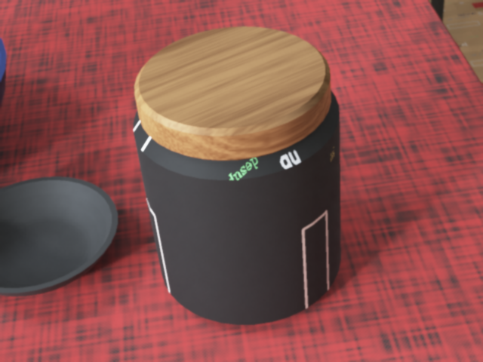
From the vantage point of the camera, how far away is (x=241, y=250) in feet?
1.126

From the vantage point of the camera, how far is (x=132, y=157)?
0.482 m

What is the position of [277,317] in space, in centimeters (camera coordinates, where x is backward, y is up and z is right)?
(-37.1, -5.9, 1.6)

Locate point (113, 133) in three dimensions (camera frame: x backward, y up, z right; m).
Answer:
(-0.502, 0.028, -0.075)

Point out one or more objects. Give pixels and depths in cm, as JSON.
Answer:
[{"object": "bowl", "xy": [51, 233], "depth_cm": 43.2}]

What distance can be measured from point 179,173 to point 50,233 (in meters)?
0.132

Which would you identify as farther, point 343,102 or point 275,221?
point 343,102

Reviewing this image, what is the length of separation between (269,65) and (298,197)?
5.5cm

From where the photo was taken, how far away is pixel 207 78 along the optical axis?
1.112 ft

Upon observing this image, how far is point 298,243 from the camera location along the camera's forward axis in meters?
0.350

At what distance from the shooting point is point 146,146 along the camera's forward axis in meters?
0.337

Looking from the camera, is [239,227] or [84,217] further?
[84,217]

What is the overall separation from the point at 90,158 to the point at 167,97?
165mm

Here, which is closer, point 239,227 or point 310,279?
point 239,227

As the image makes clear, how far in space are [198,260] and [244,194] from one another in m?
0.044

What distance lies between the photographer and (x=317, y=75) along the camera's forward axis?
1.095 feet

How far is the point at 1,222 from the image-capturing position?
43.4cm

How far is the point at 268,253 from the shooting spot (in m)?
0.346
